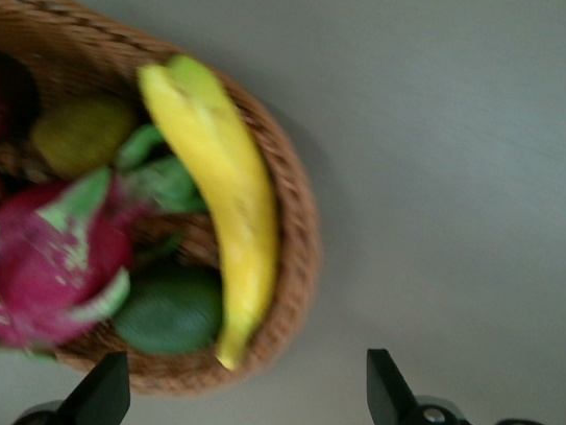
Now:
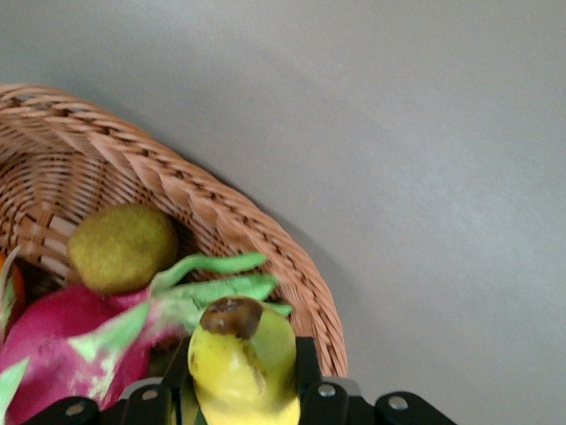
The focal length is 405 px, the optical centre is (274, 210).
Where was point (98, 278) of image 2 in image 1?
[60, 158]
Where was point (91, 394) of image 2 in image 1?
[68, 264]
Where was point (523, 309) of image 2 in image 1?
[510, 147]
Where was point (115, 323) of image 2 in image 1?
[76, 189]
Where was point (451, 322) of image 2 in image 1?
[435, 173]
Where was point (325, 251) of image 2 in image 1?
[293, 117]
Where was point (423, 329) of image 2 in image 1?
[406, 185]
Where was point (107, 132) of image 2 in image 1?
[41, 7]
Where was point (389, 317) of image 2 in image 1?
[369, 178]
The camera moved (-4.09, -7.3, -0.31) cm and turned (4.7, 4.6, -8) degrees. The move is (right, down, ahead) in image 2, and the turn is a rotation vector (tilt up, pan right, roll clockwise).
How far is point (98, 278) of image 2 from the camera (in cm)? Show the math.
Match in image 1: (60, 158)
Lens distortion: small
Without the rotation = (60, 158) rotated by (-4.7, -4.6, 8) degrees = (27, 157)
Shift in y = 157 - 278 = -121 px
Pixels from centre = 157 - 210 = -53 px
Depth = (focal length · move down - pixels from centre · move ahead) / shift = (405 · (-7.3) - (-53) · (-0.31)) / (-121) = (-2956.5 - 16.43) / (-121) = -2972.93 / (-121) = 24.6 cm
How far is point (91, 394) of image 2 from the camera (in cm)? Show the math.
Match in image 1: (68, 264)
Lens distortion: small
Without the rotation = (68, 264) rotated by (-4.7, -4.6, 8) degrees = (14, 268)
Shift in y = 268 - 394 = -126 px
Pixels from centre = 268 - 210 = 58 px
Depth = (focal length · move down - pixels from centre · move ahead) / shift = (405 · (-7.3) - 58 · (-0.31)) / (-126) = (-2956.5 - (-17.98)) / (-126) = -2938.52 / (-126) = 23.3 cm
